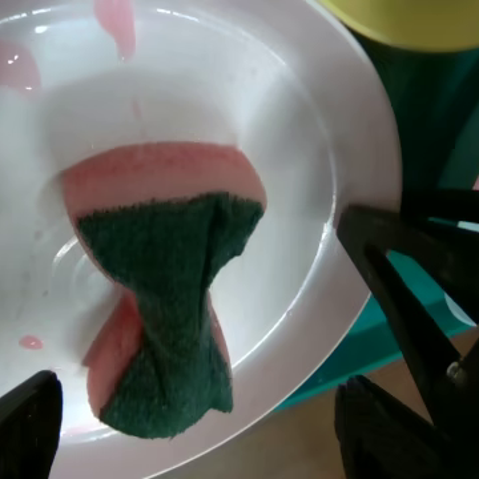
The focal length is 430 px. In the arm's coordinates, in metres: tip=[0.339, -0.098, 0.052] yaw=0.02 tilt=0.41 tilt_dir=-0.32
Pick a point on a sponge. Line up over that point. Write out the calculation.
Sponge: pixel (165, 200)
Going straight down, the gripper lands at: (161, 318)
Error right in the image ≈ 0.004 m
Error up in the image ≈ 0.032 m
Image right, in the arm's axes = (cos(yaw), sin(yaw)) = (cos(0.02), sin(0.02)) = (1.000, 0.020)
Image up, in the arm's axes = (-sin(yaw), cos(yaw)) = (-0.020, 1.000)
Move = error right · image right + error up · image up = 0.004 · (1.000, 0.020) + 0.032 · (-0.020, 1.000) = (0.003, 0.032) m
Goal = tip + move = (0.339, -0.098) + (0.003, 0.032) = (0.342, -0.066) m
Distance to move = √(0.003² + 0.032²) = 0.032 m
Lined up already (within 0.02 m)? 0.032 ≥ 0.02, so no
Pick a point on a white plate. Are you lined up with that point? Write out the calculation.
White plate: pixel (248, 75)
Going straight down, the gripper lands at: (161, 318)
Error right in the image ≈ 0.036 m
Error up in the image ≈ 0.053 m
Image right, in the arm's axes = (cos(yaw), sin(yaw)) = (cos(0.02), sin(0.02)) = (1.000, 0.020)
Image up, in the arm's axes = (-sin(yaw), cos(yaw)) = (-0.020, 1.000)
Move = error right · image right + error up · image up = 0.036 · (1.000, 0.020) + 0.053 · (-0.020, 1.000) = (0.035, 0.054) m
Goal = tip + move = (0.339, -0.098) + (0.035, 0.054) = (0.374, -0.044) m
Distance to move = √(0.035² + 0.054²) = 0.064 m
Lined up (within 0.02 m)? 0.064 ≥ 0.02, so no
